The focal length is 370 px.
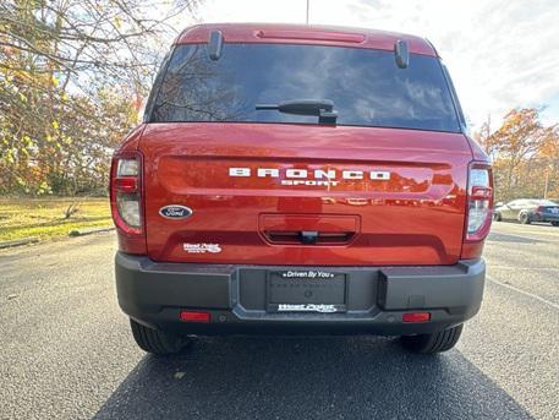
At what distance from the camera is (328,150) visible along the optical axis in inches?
75.3

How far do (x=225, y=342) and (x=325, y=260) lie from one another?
1489 mm

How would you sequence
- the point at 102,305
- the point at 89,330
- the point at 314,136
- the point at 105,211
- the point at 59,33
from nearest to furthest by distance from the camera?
the point at 314,136 → the point at 89,330 → the point at 102,305 → the point at 59,33 → the point at 105,211

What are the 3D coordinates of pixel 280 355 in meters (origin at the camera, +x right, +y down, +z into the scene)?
(0.01, 1.09, 2.77)

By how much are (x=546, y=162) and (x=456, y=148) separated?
2232 inches

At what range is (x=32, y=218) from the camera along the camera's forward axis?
13.0m

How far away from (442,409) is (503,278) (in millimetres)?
4293

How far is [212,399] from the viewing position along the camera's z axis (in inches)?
87.2

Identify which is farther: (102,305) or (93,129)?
(93,129)

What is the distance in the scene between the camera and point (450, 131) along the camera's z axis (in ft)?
6.88

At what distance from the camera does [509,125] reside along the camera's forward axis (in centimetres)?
4798

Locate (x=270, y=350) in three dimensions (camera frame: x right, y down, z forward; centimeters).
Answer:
(-6, 108, 285)

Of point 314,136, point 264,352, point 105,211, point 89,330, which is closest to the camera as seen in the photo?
point 314,136

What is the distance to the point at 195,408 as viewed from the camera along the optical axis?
2.14m

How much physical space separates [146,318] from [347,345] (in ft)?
5.47

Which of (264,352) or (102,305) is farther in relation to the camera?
(102,305)

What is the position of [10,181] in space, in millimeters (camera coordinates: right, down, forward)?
(-11342, -1161, 16740)

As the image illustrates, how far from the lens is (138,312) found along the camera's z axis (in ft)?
6.46

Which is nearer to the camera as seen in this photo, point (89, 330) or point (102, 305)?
point (89, 330)

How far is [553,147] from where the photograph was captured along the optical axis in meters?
46.3

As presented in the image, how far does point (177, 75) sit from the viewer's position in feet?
7.38

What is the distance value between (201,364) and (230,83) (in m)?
1.88

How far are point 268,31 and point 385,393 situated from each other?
236 centimetres
